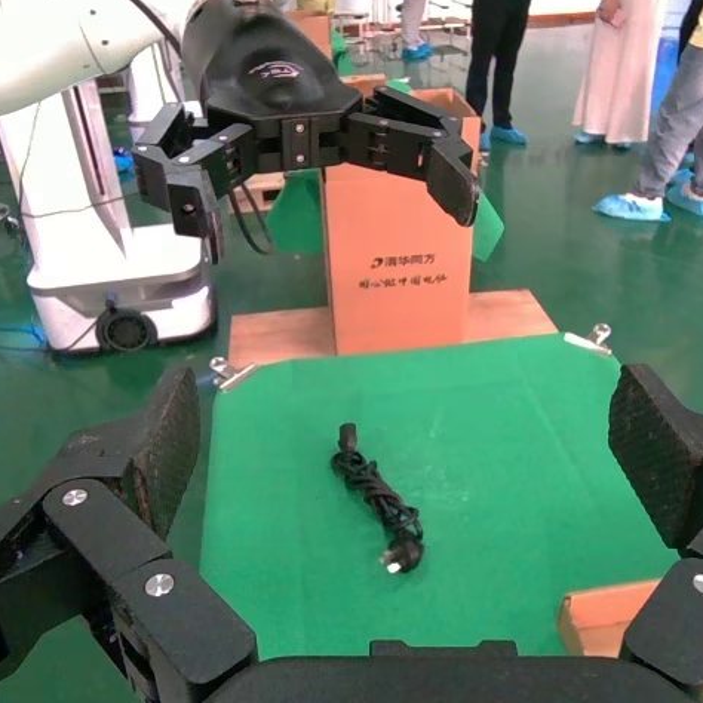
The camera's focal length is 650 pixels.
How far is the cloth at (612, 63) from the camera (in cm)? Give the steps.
Physical span ≈ 37.1 cm
Edge pixels: (589, 60), (655, 69)
Span in pixels = √((655 − 589)² + (69 − 60)²) = 67 px
Distance = focal length × physical span ÷ span in pixels = 650 × 37.1 ÷ 67 = 359.9 cm
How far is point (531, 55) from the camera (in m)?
5.971
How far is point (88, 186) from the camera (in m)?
1.992
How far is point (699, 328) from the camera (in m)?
2.330
